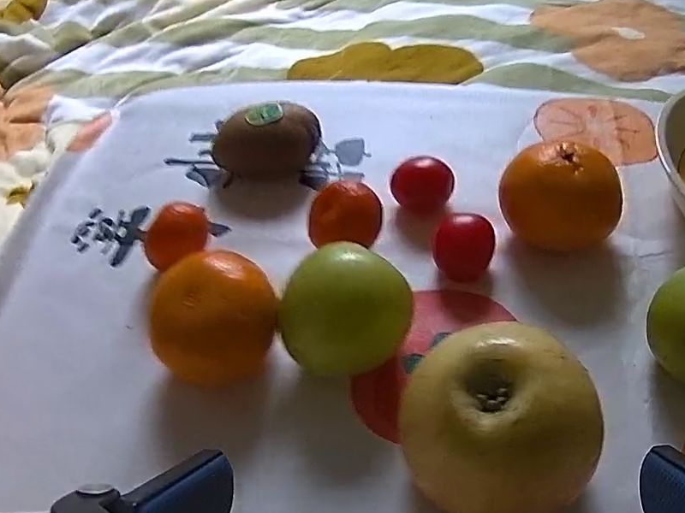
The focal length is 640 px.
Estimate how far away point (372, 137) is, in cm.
38.9
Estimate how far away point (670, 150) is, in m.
0.347
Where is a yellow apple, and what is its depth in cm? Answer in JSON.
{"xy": [502, 425], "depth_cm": 19.7}
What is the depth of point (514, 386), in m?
0.203
